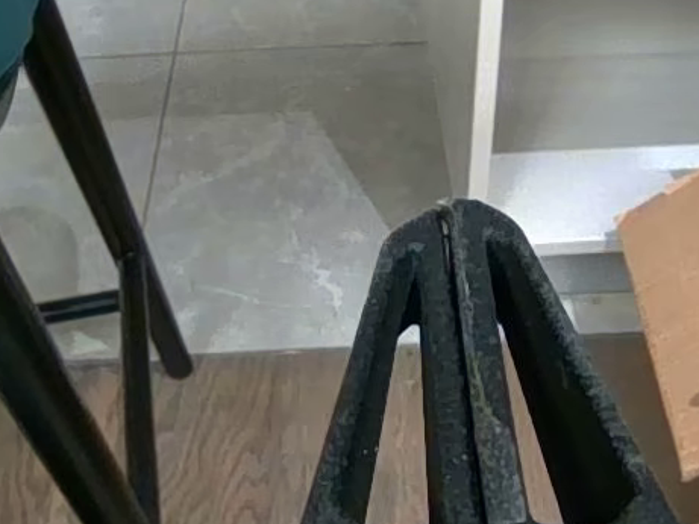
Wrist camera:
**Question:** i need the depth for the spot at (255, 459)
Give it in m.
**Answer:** 0.902 metres.

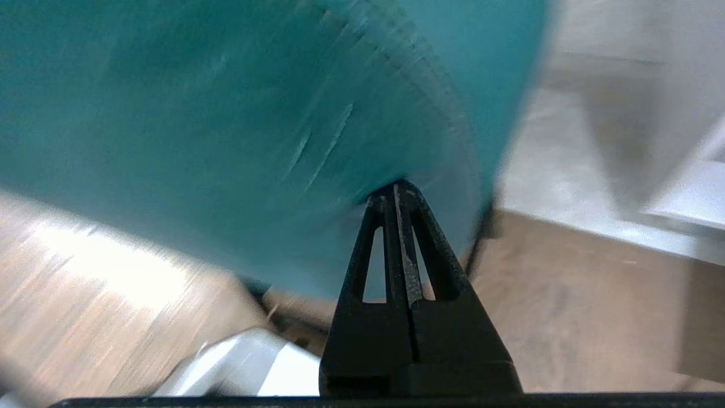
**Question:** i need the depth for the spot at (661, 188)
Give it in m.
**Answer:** 0.643 metres.

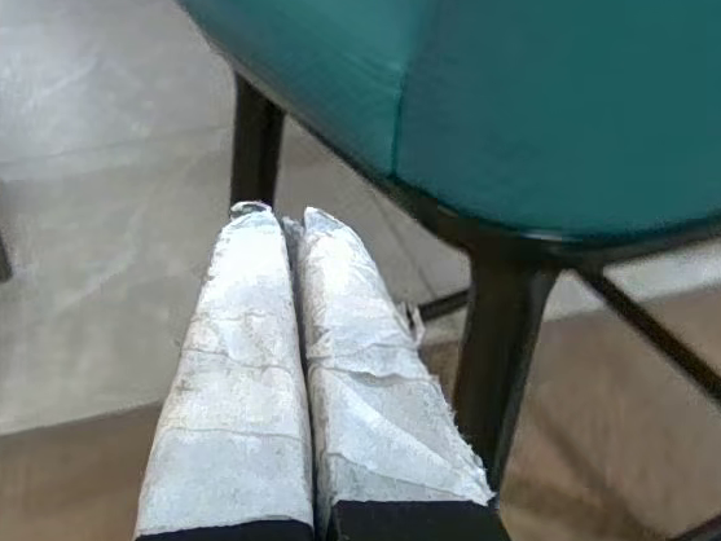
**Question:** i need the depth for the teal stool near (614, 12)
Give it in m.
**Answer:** 0.306 metres.

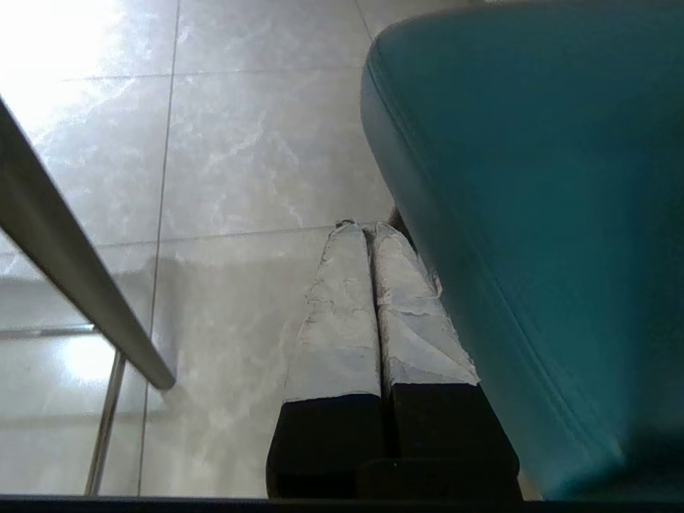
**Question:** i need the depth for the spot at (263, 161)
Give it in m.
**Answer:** 1.089 metres.

